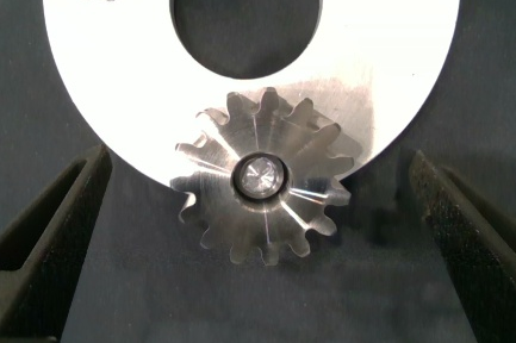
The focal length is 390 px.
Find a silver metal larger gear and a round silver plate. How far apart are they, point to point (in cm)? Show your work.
Silver metal larger gear: at (261, 185), depth ≈ 10.4 cm
Round silver plate: at (365, 70), depth ≈ 13.1 cm
Gap across the image ≈ 5.3 cm
Depth gap = 13.1 - 10.4 = 2.7 cm
Straight-line distance = sqrt(gap across the image^2 + depth gap^2) = sqrt(5.3^2 + 2.7^2) = 5.9 cm
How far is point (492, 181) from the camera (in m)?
0.142
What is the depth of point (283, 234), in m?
0.104
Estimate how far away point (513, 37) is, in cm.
13.2
